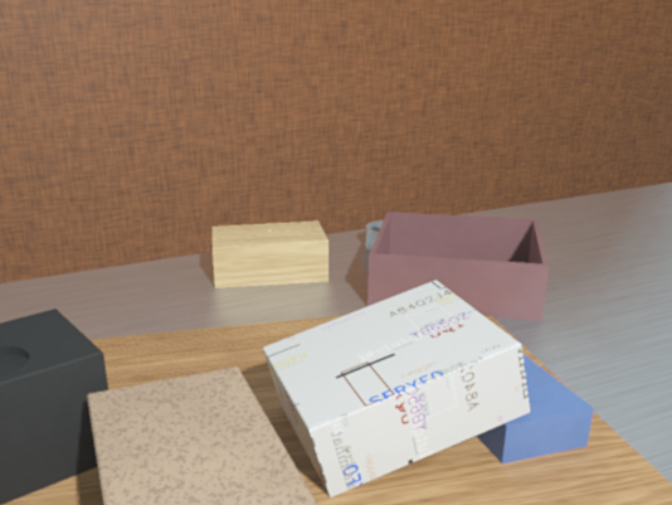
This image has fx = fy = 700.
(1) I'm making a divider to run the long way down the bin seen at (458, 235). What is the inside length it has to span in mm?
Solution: ~114 mm
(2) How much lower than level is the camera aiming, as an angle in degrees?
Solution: ~20 deg
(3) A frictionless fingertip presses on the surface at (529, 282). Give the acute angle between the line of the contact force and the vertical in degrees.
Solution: ~90 deg
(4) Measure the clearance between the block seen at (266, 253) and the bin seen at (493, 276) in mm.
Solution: ~38 mm
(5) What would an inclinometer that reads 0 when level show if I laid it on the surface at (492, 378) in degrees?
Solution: ~90 deg
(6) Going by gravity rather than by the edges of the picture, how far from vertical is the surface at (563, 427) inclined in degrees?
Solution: ~0 deg
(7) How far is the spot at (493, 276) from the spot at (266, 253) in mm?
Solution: ~173 mm
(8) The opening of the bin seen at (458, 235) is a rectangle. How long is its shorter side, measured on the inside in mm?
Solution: ~101 mm
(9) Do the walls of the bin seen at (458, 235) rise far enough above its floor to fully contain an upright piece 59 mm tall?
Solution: no
